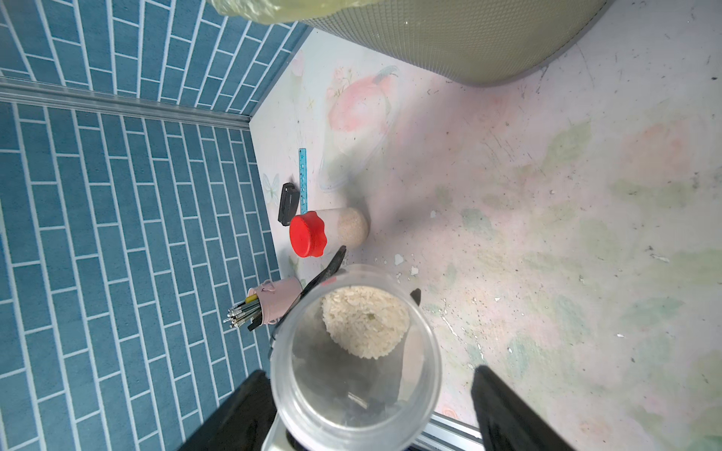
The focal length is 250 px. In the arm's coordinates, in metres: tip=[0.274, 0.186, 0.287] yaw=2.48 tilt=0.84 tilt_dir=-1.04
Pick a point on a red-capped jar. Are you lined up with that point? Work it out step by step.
Red-capped jar: at (322, 229)
Spot straight below the gripper: (546, 250)
Error right in the image ≈ -0.276 m
Error up in the image ≈ -0.001 m
Image right, in the arm's axes = (cos(yaw), sin(yaw)) = (cos(2.48), sin(2.48)) = (-0.789, 0.614)
Image up, in the arm's axes = (-sin(yaw), cos(yaw)) = (-0.614, -0.789)
Move = error right · image right + error up · image up = -0.276 · (-0.789, 0.614) + (-0.001) · (-0.614, -0.789) = (0.218, -0.169) m
Goal = tip + move = (0.274, 0.186) + (0.218, -0.169) = (0.492, 0.017) m
Distance to move = √(0.218² + (-0.169)²) = 0.276 m
Lined up (within 0.02 m)? 0.276 ≥ 0.02, so no
